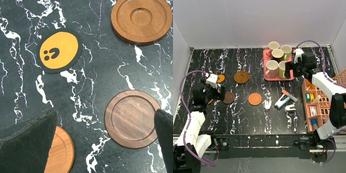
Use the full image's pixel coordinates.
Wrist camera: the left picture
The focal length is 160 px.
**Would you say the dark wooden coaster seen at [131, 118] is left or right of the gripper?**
right

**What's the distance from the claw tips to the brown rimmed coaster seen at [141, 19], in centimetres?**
roughly 21.9 centimetres

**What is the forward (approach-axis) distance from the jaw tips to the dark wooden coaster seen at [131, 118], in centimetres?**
roughly 4.7 centimetres

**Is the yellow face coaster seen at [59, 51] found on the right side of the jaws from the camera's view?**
no

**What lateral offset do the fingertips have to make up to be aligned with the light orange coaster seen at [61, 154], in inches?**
2.6 inches to the left

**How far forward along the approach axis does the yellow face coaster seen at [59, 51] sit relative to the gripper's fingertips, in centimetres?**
roughly 16.0 centimetres

